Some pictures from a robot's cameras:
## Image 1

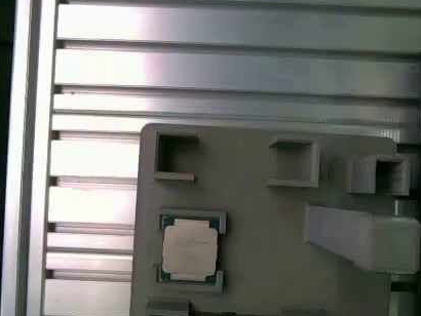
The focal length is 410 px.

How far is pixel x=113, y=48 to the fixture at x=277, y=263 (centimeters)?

23.3 centimeters

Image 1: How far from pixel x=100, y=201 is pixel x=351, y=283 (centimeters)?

22.5 centimeters

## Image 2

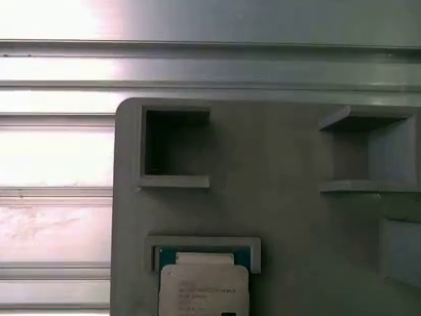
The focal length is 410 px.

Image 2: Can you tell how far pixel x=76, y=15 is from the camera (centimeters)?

22.3 centimeters

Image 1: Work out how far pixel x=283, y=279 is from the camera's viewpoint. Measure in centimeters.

34.1 centimeters

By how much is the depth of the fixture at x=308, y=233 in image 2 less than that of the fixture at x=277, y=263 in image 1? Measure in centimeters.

12.6 centimeters

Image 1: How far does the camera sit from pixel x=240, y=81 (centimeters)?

35.8 centimeters

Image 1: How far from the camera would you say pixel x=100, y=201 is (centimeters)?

34.6 centimeters

